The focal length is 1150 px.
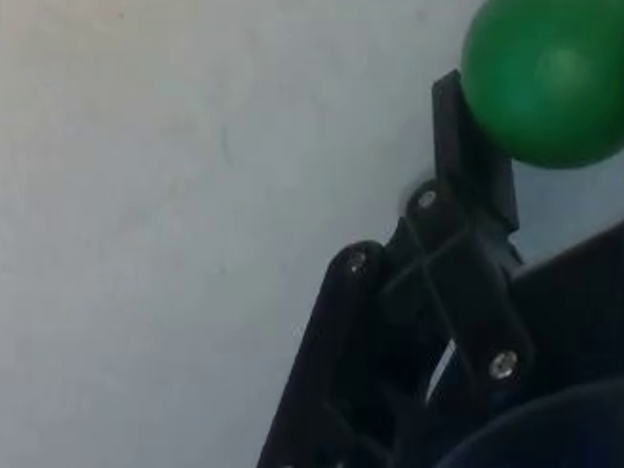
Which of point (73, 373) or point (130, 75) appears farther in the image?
point (73, 373)

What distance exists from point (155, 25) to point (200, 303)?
0.113 meters

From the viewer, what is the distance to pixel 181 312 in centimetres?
43.2

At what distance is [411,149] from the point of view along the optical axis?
365 mm

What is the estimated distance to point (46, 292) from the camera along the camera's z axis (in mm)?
438

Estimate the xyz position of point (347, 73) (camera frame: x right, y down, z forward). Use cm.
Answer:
(1.1, -4.9, 35.3)

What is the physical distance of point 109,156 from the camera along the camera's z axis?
0.392 m

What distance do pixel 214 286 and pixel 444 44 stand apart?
0.132 meters

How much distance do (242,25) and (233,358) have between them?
143 mm

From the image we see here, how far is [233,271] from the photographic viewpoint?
413mm

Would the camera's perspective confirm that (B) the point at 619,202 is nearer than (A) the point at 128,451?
Yes

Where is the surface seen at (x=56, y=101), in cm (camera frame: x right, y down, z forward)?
(-8.1, -4.2, 38.2)

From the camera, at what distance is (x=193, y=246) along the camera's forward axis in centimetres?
41.0

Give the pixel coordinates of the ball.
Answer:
[556, 61]

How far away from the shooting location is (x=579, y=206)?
365 mm

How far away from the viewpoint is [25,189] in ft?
1.341

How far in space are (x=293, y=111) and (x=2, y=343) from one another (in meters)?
0.167

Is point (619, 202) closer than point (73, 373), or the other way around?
point (619, 202)
